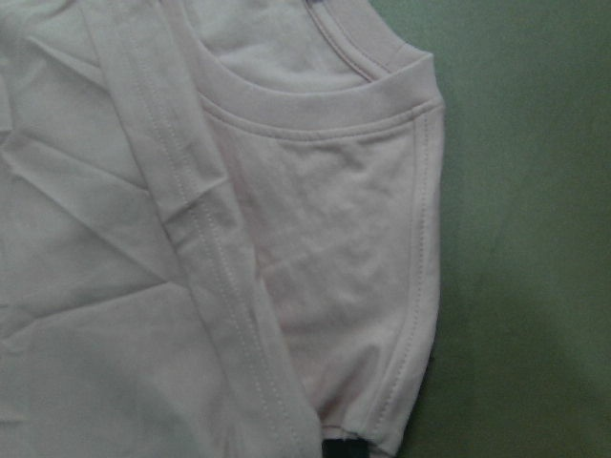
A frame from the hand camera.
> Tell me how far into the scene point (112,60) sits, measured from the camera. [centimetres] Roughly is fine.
19 centimetres
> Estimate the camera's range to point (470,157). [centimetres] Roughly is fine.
17 centimetres
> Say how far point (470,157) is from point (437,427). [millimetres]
102 millimetres
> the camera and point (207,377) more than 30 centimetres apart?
no
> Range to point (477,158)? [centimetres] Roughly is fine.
17 centimetres
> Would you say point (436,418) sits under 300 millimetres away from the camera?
yes
